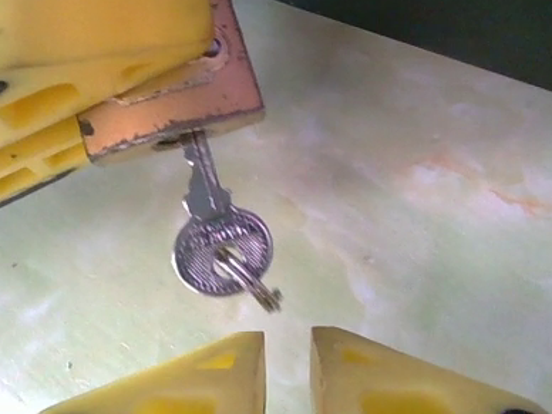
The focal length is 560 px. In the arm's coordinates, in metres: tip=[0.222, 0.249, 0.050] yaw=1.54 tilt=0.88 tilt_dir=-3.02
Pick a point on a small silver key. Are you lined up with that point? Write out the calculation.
Small silver key: pixel (219, 249)
Going straight down, the gripper lands at: (318, 366)
Error right in the image ≈ -0.011 m
Error up in the image ≈ 0.019 m
Image right, in the arm's axes = (cos(yaw), sin(yaw)) = (cos(1.54), sin(1.54)) = (0.031, 1.000)
Image up, in the arm's axes = (-sin(yaw), cos(yaw)) = (-1.000, 0.031)
Move = error right · image right + error up · image up = -0.011 · (0.031, 1.000) + 0.019 · (-1.000, 0.031) = (-0.019, -0.010) m
Goal = tip + move = (0.222, 0.249) + (-0.019, -0.010) = (0.203, 0.239) m
Length of the move = √((-0.019)² + (-0.010)²) = 0.021 m
Lined up (within 0.02 m)? 0.021 ≥ 0.02, so no
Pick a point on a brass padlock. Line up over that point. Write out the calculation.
Brass padlock: pixel (175, 101)
Going straight down, the gripper lands at: (318, 366)
Error right in the image ≈ -0.012 m
Error up in the image ≈ 0.037 m
Image right, in the arm's axes = (cos(yaw), sin(yaw)) = (cos(1.54), sin(1.54)) = (0.031, 1.000)
Image up, in the arm's axes = (-sin(yaw), cos(yaw)) = (-1.000, 0.031)
Move = error right · image right + error up · image up = -0.012 · (0.031, 1.000) + 0.037 · (-1.000, 0.031) = (-0.037, -0.011) m
Goal = tip + move = (0.222, 0.249) + (-0.037, -0.011) = (0.185, 0.238) m
Length of the move = √((-0.037)² + (-0.011)²) = 0.039 m
Lined up before the move (within 0.02 m)? 0.039 ≥ 0.02, so no
